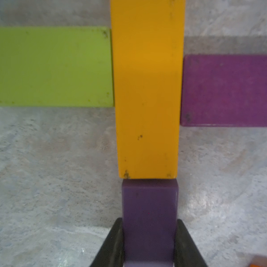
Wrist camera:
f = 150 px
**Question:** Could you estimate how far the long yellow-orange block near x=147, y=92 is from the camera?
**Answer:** around 0.064 m

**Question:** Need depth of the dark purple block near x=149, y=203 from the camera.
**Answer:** around 0.073 m

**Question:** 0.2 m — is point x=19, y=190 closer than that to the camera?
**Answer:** yes

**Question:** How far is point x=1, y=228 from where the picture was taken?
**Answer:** around 0.106 m

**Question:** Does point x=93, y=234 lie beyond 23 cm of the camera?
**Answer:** no

